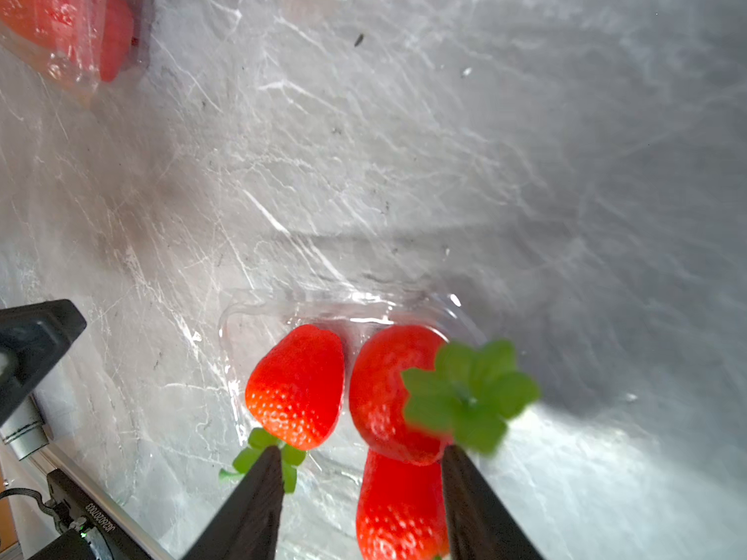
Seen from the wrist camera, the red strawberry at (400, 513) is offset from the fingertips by 12 millimeters to the right.
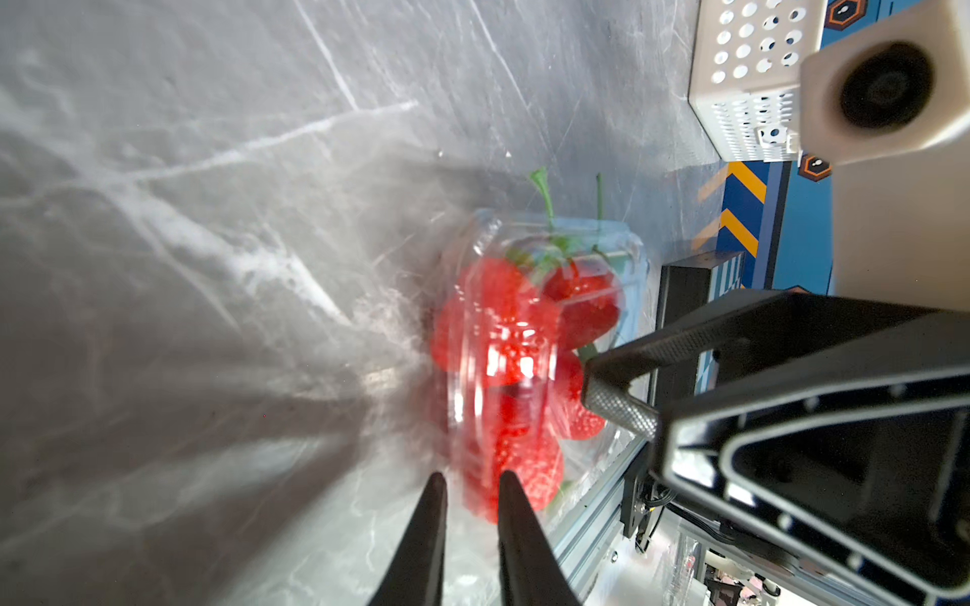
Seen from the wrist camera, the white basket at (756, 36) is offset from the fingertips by 225 millimeters to the right.
